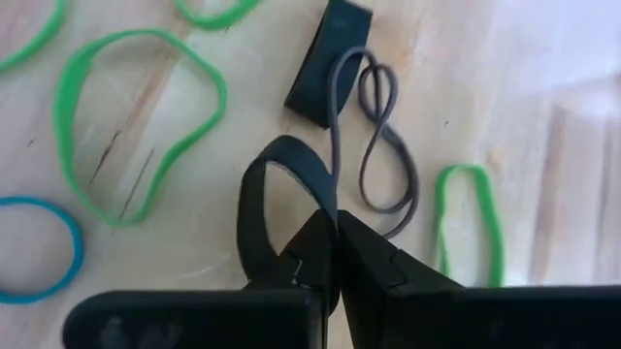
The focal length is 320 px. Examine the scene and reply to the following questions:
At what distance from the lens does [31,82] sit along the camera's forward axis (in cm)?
9.9

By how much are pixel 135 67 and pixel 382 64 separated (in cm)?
9.7

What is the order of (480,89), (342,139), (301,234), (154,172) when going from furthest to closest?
(480,89), (342,139), (154,172), (301,234)

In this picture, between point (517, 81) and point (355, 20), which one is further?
point (517, 81)

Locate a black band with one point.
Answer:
[259,189]

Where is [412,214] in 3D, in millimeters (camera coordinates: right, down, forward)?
(44, 17, 132)

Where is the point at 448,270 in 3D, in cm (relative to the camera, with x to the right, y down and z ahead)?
(6.0, 4.2, 13.5)

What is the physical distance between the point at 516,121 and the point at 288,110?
120mm

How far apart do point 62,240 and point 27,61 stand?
58mm

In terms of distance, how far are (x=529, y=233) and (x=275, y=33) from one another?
0.150m

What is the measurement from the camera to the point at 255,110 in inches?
4.72

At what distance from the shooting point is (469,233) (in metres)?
0.141

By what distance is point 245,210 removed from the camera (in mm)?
112

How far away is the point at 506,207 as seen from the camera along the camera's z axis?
0.150 meters

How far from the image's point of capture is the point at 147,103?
0.356ft

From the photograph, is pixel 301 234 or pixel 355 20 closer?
pixel 301 234

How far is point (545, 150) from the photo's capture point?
0.163 m

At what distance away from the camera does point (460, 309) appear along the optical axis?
36mm
